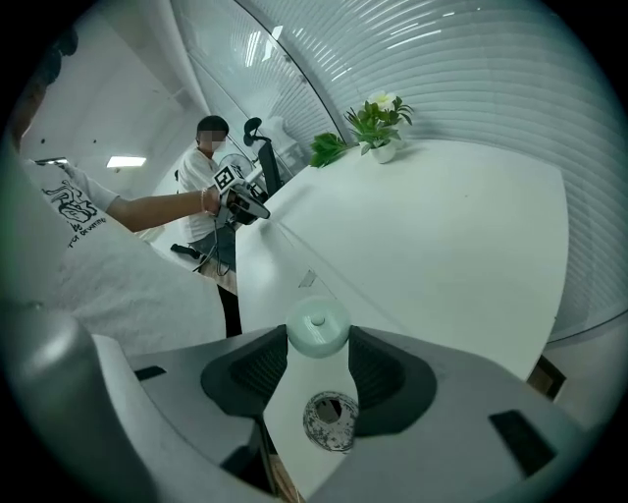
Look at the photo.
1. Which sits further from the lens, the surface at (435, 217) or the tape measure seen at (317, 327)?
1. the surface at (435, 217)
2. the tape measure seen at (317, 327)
1. the surface at (435, 217)
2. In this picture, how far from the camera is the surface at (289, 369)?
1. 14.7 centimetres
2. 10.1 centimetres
1. 14.7 centimetres
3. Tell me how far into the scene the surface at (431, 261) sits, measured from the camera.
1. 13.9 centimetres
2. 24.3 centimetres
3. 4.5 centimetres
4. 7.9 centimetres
1. 13.9 centimetres
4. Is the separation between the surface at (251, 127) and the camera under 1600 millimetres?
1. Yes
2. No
1. Yes
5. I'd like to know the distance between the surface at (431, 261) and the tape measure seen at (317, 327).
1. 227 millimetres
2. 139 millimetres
2. 139 millimetres
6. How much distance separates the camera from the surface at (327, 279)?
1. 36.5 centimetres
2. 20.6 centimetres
2. 20.6 centimetres
